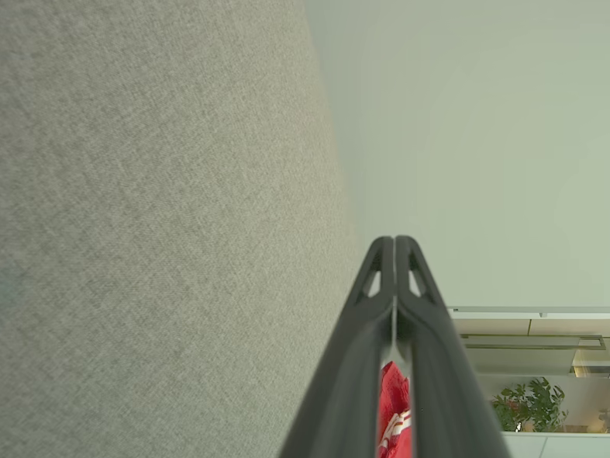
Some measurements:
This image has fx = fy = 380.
Estimate the distance from the camera to the spot at <146, 89>. Report lengths in cm.
Answer:
I'd estimate 16.0 centimeters.
how far apart the spot at <146, 89> and the spot at <20, 415>
Report lengths in cm.
Answer:
About 11.9 centimeters.
camera to the spot at <553, 54> distance pls
Report lengths in cm.
Answer:
I'd estimate 43.4 centimeters.
Tell me the distance between the spot at <32, 377> and the spot at <509, 86>. Report lengths in cm.
Answer:
The distance is about 55.9 centimeters.
Depth check: is the spot at <115, 215> in front of the spot at <280, 230> from the camera's point of view? Write 1 for yes and 0 for no.
Answer:
1
